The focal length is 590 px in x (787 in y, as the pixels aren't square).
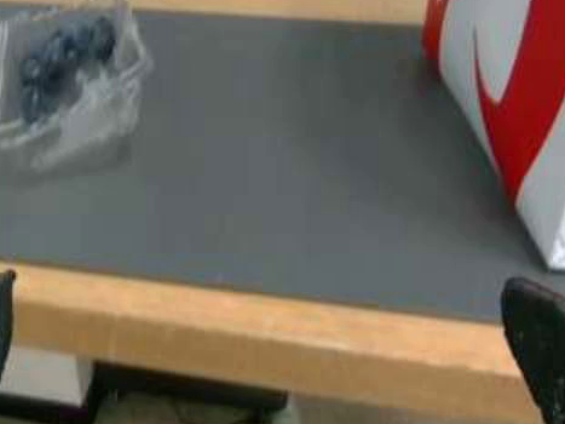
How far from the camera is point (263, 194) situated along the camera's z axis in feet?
1.13

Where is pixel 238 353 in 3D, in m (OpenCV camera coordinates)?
(-0.019, 0.046, 0.253)

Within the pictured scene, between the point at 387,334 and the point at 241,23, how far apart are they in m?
0.41

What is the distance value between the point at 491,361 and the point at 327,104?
237mm

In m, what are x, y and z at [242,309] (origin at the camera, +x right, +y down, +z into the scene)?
(-0.018, 0.033, 0.263)

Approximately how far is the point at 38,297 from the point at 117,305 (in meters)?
0.04

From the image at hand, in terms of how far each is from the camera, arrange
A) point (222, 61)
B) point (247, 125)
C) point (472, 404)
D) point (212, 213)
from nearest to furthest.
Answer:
point (472, 404) < point (212, 213) < point (247, 125) < point (222, 61)

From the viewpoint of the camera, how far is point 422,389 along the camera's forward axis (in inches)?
9.81

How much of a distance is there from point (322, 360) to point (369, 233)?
3.29 inches

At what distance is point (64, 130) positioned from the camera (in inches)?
14.65

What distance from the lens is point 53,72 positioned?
436 mm

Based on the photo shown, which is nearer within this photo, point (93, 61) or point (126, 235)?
point (126, 235)

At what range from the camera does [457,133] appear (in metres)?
0.42

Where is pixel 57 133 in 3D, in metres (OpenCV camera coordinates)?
(-0.147, -0.038, 0.372)

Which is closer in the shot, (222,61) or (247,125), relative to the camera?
(247,125)

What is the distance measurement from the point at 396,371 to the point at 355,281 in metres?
0.04

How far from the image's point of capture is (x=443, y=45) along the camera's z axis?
1.539 feet

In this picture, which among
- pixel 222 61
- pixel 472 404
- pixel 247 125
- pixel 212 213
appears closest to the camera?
pixel 472 404

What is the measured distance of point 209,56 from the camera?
20.65 inches

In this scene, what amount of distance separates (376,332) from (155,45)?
35.7cm

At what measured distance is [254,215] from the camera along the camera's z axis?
324 millimetres

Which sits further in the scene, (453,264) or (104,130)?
(104,130)

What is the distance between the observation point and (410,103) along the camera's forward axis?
46.4cm
